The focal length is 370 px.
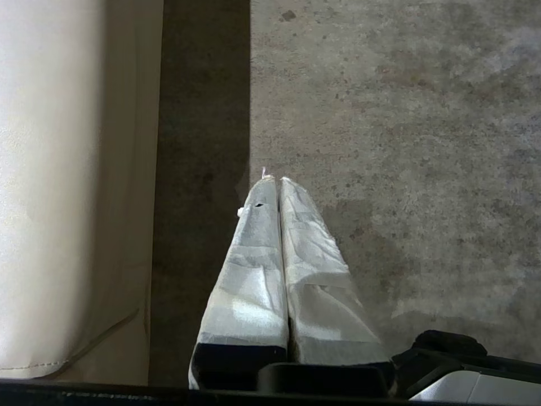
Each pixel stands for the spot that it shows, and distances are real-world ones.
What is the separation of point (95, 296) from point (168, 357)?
0.431 meters

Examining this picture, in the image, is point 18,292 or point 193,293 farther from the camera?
point 193,293

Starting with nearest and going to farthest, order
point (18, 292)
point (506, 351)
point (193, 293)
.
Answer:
point (18, 292)
point (193, 293)
point (506, 351)

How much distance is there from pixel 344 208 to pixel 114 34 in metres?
0.489

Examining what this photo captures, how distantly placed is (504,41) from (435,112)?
19.6 centimetres

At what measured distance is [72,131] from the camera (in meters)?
0.190

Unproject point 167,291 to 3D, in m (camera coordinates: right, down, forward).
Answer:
(-0.170, 0.147, 0.586)

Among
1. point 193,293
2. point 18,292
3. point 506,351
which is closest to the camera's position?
point 18,292

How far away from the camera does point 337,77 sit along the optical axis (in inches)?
26.20

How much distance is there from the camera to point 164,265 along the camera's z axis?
59.0cm

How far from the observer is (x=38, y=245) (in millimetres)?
177

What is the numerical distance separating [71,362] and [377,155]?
574 millimetres

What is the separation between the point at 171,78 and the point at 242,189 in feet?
0.760

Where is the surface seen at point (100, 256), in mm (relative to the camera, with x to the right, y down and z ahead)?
(-100, 32, 206)

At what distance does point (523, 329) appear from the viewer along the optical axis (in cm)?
65.0

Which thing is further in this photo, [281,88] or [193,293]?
[281,88]

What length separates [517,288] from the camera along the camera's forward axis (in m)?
0.657

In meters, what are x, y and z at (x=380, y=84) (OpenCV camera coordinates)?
(0.194, -0.211, 0.673)

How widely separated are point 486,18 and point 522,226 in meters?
0.388

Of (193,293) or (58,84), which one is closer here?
(58,84)

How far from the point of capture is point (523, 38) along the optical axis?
71.4cm

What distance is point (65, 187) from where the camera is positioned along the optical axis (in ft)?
0.609

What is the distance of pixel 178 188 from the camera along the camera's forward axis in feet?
1.998
